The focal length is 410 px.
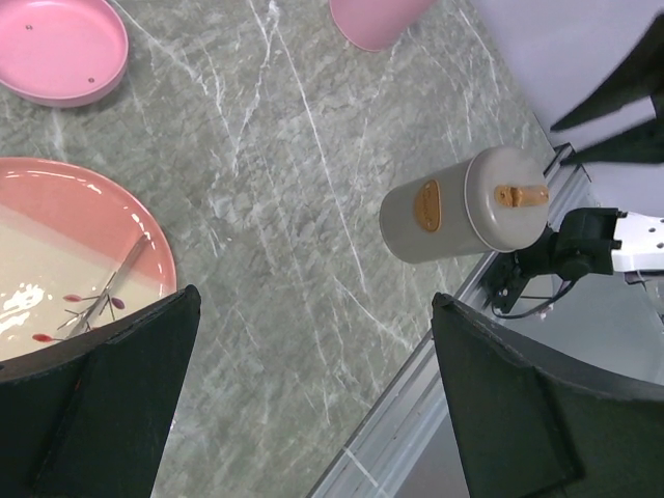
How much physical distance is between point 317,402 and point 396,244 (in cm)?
20.7

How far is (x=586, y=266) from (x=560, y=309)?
0.200 meters

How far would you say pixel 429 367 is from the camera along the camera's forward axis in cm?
52.5

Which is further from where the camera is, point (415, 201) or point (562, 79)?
point (562, 79)

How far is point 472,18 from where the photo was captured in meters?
0.673

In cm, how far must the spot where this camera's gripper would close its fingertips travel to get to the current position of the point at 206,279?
27.4

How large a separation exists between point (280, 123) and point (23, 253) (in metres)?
0.277

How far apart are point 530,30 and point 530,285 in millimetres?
437

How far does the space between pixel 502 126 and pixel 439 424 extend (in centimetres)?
48.2

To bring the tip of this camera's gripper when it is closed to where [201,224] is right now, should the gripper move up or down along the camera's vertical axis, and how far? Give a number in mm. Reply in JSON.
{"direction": "up", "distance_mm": 44}

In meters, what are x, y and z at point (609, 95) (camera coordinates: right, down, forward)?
(0.225, -0.125, 0.323)

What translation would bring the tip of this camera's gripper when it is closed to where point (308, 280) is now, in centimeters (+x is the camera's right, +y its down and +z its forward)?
(-1.9, 1.5, 30.4)

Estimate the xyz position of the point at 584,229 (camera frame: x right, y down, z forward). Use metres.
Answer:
(0.330, -0.028, 0.524)

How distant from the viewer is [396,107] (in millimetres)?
557

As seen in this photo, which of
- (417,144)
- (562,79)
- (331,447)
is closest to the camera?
(331,447)

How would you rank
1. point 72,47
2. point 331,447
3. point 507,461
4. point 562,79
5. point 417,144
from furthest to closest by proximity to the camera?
point 562,79 > point 417,144 > point 331,447 > point 72,47 > point 507,461

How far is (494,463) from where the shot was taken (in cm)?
9.3

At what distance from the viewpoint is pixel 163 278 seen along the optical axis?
14.48 inches

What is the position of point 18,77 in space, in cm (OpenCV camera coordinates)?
(-25.8, -14.4, 33.2)

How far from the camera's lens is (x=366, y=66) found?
0.538 metres

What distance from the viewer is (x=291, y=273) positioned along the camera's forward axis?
1.456ft

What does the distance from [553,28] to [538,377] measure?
0.784m

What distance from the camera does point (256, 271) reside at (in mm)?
424

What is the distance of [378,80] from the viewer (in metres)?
0.545

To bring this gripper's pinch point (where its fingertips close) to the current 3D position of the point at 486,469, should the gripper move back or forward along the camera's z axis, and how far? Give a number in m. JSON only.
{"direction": "back", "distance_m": 0.051}

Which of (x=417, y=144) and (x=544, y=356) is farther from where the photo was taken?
(x=417, y=144)

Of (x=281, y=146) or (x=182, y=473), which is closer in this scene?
(x=182, y=473)
